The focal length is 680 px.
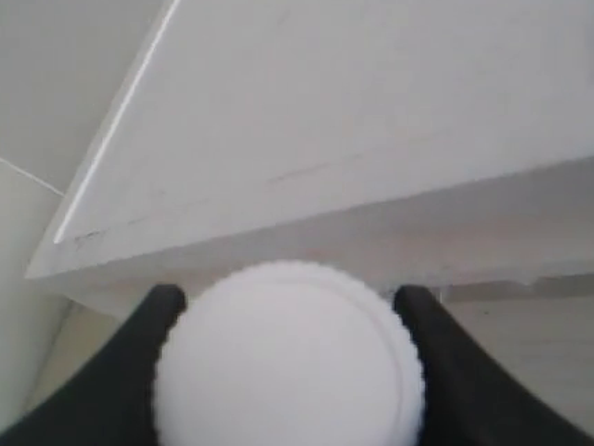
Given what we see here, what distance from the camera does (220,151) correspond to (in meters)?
0.277

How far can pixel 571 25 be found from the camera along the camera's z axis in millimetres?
161

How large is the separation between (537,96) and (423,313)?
0.248ft

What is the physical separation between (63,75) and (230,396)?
0.671 metres

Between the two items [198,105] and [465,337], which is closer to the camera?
[465,337]

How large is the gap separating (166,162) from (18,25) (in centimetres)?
41.6

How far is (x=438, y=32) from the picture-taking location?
20.2 cm

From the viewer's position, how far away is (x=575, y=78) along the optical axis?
0.498ft

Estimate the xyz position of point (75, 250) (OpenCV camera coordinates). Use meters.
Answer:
(-0.112, 0.013, 0.348)

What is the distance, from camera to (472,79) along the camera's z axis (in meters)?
0.179

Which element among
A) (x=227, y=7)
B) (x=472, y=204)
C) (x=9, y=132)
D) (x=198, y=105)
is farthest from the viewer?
(x=9, y=132)

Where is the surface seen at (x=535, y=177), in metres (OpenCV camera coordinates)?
(0.053, -0.010, 0.153)

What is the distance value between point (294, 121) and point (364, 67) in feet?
0.109

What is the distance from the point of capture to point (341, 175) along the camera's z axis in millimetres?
202

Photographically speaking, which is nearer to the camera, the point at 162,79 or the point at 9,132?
the point at 162,79

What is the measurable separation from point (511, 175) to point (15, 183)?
967mm

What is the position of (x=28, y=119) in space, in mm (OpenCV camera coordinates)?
(-322, -124, 812)

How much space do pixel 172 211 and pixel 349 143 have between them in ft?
0.337

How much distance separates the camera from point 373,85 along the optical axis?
21.5 centimetres

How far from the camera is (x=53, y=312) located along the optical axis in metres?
0.970

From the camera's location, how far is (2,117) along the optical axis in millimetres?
826

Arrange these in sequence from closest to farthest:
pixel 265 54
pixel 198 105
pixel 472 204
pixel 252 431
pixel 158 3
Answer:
pixel 252 431
pixel 472 204
pixel 265 54
pixel 198 105
pixel 158 3
